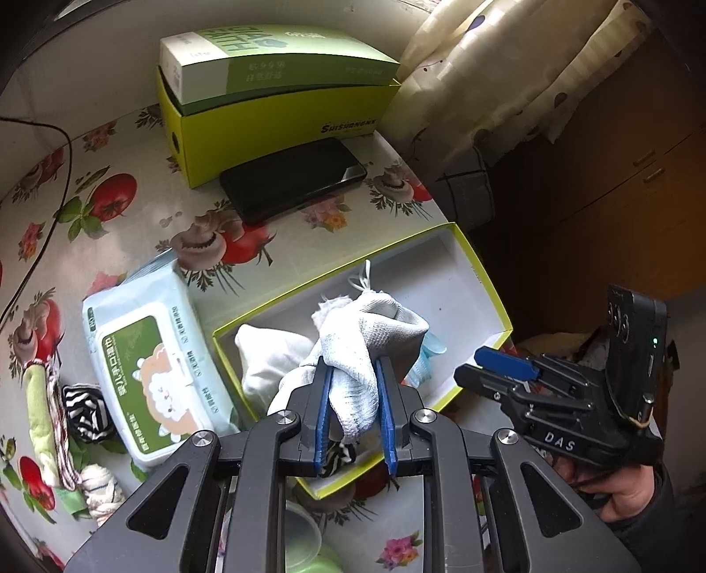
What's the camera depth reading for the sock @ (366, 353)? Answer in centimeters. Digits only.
10.3
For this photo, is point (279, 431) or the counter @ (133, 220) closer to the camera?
point (279, 431)
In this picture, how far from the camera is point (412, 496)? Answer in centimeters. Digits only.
22.1
